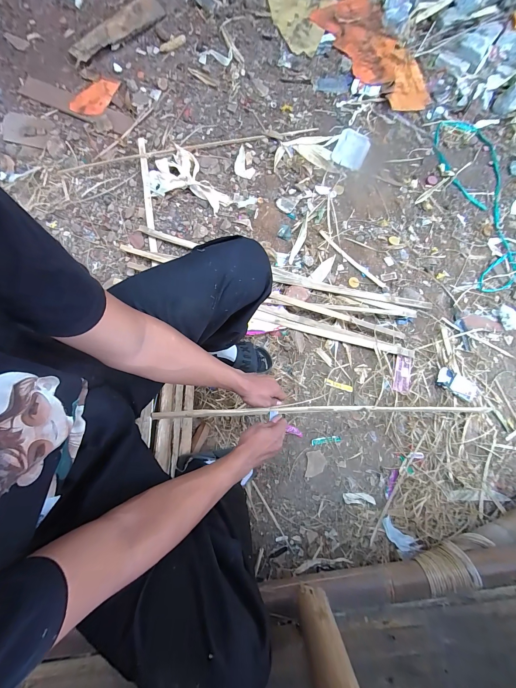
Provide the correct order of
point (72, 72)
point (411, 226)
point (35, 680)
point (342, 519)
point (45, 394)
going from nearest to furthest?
point (45, 394), point (35, 680), point (342, 519), point (411, 226), point (72, 72)

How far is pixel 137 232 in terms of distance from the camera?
93.2 centimetres

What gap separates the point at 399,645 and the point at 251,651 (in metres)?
0.408

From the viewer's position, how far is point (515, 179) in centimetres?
99.5

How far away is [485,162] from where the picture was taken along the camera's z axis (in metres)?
1.013

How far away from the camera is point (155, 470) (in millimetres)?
429

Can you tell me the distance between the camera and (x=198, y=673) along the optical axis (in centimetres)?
25.6

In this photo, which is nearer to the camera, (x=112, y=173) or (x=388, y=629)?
(x=388, y=629)

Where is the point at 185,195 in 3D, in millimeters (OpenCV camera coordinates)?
(-266, -544, 978)

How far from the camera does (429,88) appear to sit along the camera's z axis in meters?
1.064

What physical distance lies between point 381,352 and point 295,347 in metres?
0.278

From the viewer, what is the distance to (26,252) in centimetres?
20.8

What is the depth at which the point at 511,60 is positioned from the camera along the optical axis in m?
1.054

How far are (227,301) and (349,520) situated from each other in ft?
2.446

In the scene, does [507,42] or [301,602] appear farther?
[507,42]

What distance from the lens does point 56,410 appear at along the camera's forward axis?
0.278 m

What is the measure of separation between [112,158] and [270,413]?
3.659 ft

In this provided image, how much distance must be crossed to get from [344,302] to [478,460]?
2.013 feet

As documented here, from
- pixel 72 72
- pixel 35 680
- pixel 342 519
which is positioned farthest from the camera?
pixel 72 72

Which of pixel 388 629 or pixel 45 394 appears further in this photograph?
pixel 388 629

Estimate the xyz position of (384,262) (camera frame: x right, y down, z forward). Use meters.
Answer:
(0.442, -0.284, 0.939)

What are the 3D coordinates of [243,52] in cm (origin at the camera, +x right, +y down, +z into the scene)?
(-6.3, -123.3, 113.2)

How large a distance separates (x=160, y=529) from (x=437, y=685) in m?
0.600
